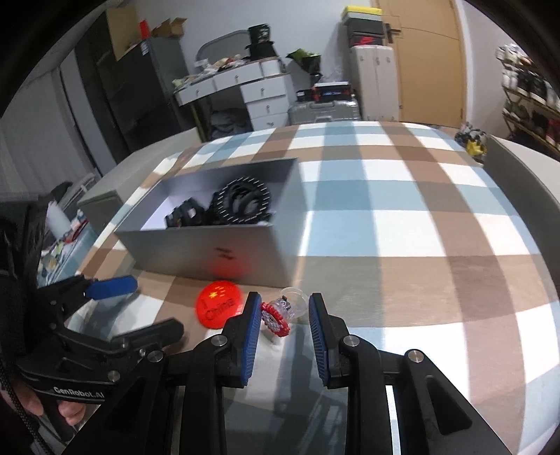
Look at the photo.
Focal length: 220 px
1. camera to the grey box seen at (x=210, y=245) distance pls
14.6 cm
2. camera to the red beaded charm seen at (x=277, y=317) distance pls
11.1 cm
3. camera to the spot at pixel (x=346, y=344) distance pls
7.5 cm
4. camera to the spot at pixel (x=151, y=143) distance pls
177.1 cm
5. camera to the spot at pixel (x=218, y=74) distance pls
123.3 cm
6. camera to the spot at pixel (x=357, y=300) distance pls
14.7 cm
